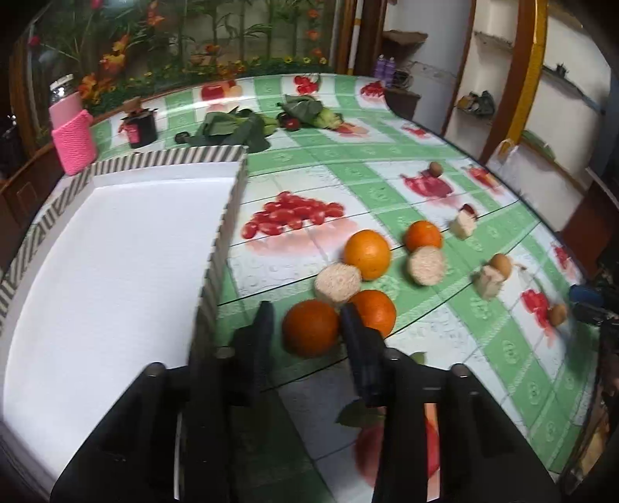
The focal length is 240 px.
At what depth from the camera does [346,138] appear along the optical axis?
353 mm

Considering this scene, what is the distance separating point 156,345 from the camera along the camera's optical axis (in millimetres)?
116

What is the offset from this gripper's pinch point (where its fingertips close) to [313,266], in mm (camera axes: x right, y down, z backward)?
(5, -25, -41)

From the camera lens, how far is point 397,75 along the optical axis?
47.31 inches

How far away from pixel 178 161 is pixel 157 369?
22.6 centimetres

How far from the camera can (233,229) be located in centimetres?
18.3

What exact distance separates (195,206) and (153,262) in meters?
0.069

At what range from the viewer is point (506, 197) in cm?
30.9

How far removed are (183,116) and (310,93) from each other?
0.290 meters

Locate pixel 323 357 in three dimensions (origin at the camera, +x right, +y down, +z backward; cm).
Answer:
(1.0, 6.0, -12.7)

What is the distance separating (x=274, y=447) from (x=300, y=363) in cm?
5.1

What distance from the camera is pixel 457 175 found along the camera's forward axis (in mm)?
327

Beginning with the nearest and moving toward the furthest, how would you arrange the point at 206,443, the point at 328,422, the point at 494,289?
the point at 206,443
the point at 328,422
the point at 494,289

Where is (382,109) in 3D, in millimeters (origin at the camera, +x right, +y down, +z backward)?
(202, -383, -532)

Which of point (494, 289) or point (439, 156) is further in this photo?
point (439, 156)

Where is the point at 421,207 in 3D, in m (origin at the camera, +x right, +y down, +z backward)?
(0.128, -0.051, -0.240)

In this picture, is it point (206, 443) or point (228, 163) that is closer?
point (206, 443)

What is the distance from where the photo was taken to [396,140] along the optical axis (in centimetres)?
38.7

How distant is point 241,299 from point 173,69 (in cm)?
125.6

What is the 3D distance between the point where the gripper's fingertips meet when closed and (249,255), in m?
0.068

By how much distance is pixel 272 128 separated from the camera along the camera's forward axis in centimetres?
33.0

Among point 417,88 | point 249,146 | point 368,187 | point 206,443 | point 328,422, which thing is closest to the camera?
point 206,443

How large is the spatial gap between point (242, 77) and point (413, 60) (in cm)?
123.8

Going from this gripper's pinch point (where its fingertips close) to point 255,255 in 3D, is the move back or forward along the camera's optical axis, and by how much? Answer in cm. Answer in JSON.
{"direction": "forward", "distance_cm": 4.2}

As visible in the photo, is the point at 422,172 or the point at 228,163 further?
the point at 422,172

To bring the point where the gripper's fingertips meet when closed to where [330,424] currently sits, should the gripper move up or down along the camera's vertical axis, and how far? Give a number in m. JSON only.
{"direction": "down", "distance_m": 0.053}

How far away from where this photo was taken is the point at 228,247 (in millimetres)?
168
